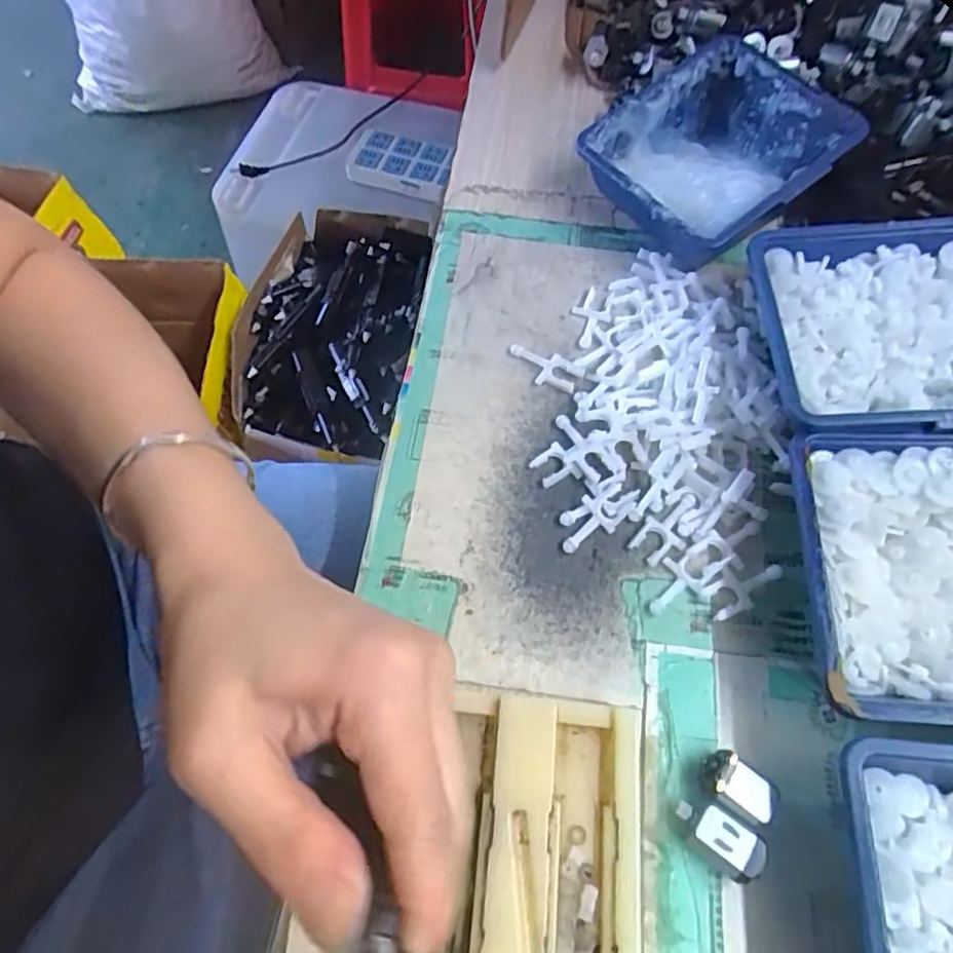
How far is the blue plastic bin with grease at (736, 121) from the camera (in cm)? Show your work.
Opposite edges: (652, 245), (835, 98)
Real size ≈ 13.8 cm
Apparent size = √((835 − 652)² + (245 − 98)²) = 235 px
Focal length ≈ 650 px
Distance from the camera = focal length × real size ÷ apparent size = 650 × 13.8 ÷ 235 = 38.2 cm
